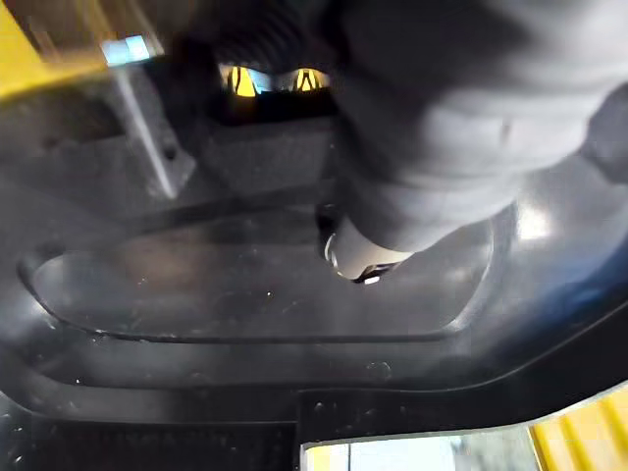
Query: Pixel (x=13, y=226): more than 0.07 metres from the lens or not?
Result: yes
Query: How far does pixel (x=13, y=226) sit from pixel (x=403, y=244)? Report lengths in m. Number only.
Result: 0.156
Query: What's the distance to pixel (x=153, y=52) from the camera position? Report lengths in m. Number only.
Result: 0.136
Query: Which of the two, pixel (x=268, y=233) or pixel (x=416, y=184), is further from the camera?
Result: pixel (x=268, y=233)
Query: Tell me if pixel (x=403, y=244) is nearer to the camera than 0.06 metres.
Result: no
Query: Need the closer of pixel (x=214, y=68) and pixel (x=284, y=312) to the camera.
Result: pixel (x=214, y=68)
